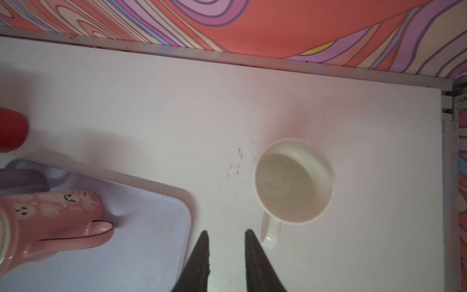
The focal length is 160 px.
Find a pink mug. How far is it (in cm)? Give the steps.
Position in the image: (49, 222)
Endpoints: (38, 192), (57, 251)
Span in pixels = sqrt((57 - 38)^2 + (251 - 192)^2) = 62 px
Actual span: about 7.6 cm
Distance from the camera = focal length * actual span / span in pixels = 160 * 7.6 / 62 = 19.6 cm
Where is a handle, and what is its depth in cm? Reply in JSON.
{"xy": [271, 224], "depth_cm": 17.4}
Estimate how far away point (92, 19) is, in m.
0.332
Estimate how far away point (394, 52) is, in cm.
25.9
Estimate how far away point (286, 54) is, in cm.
30.9
